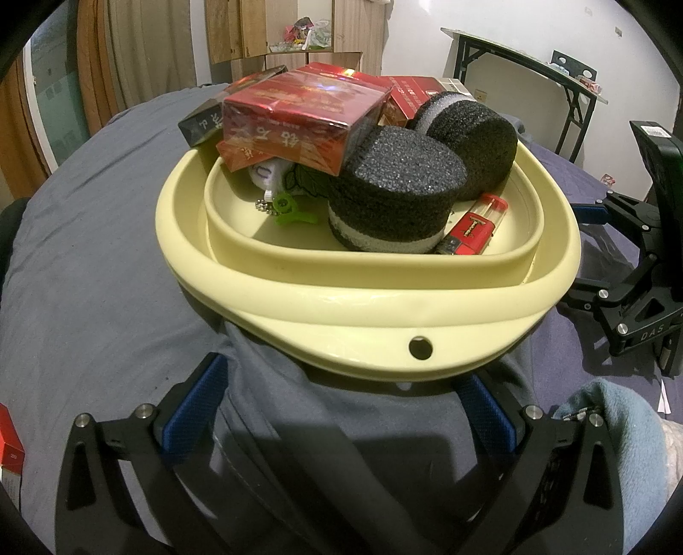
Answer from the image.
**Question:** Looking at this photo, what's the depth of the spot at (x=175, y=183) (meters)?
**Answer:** 0.109 meters

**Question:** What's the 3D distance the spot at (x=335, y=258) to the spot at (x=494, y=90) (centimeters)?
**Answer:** 223.3 centimeters

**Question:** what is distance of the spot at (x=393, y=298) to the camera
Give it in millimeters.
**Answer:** 72 millimeters

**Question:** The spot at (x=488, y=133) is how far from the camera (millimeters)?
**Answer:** 111 millimeters

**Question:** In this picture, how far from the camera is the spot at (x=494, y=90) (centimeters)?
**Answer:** 131.0 centimeters

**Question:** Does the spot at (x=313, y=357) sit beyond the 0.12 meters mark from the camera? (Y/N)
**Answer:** N

